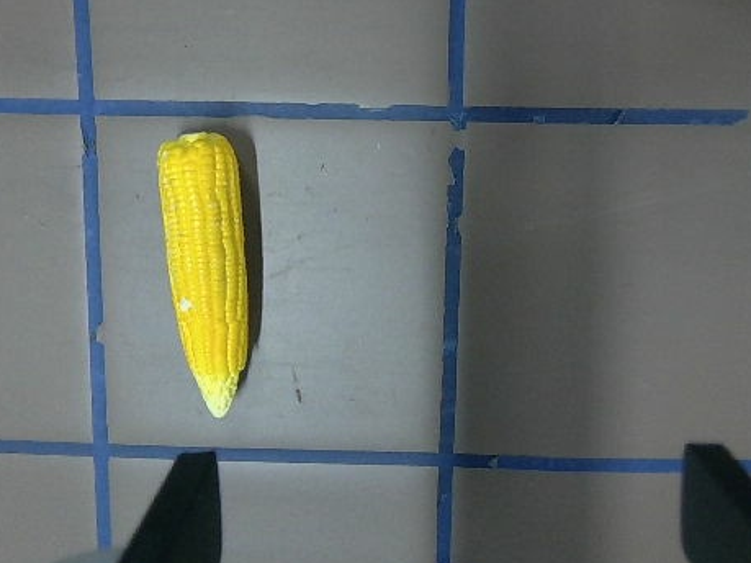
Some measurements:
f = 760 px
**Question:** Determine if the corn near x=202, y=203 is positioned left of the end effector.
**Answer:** yes

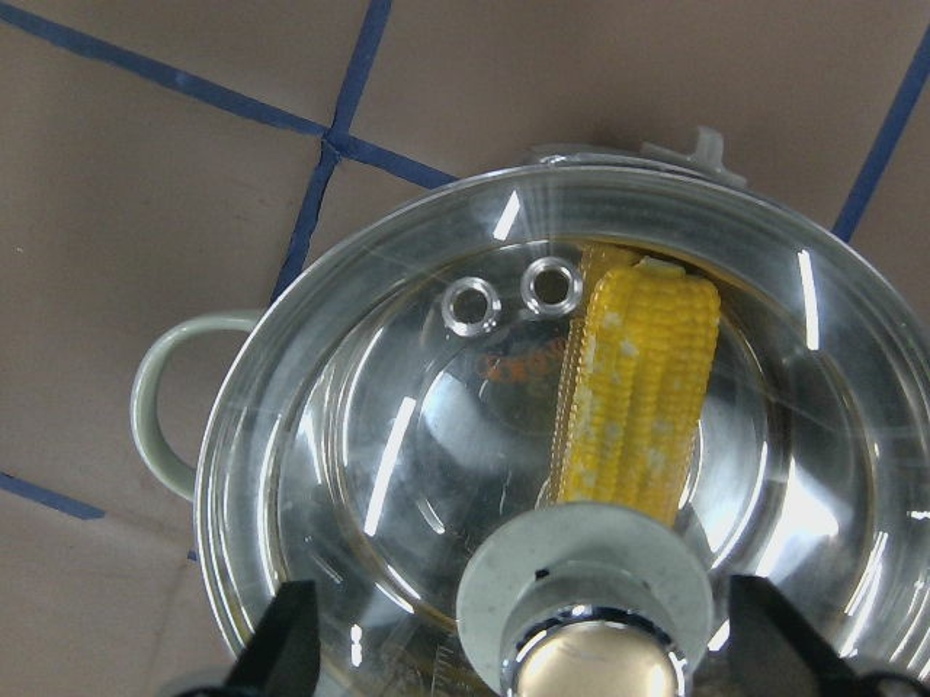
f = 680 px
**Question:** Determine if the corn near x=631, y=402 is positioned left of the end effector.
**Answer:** no

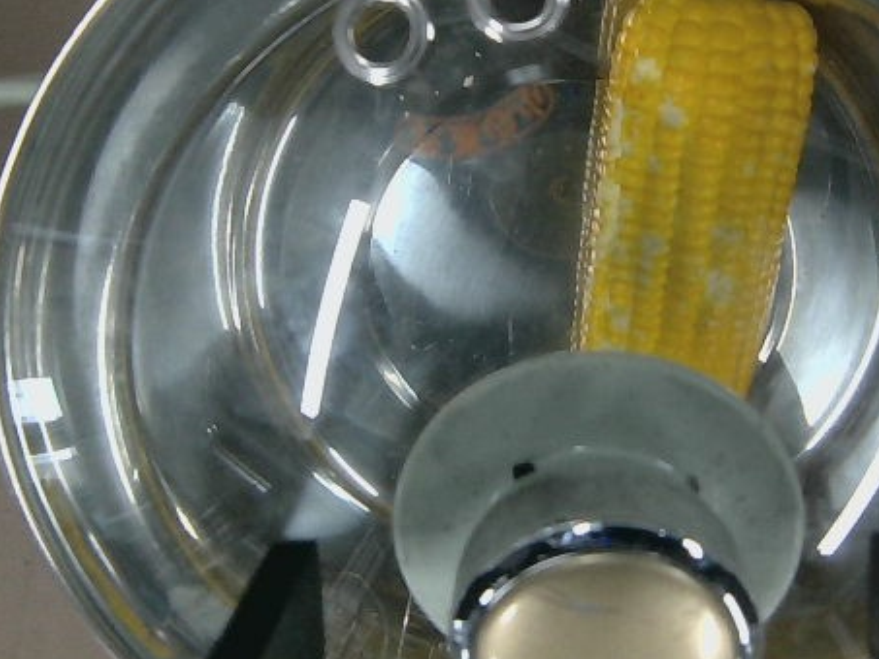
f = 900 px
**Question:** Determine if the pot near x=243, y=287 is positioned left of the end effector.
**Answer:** yes

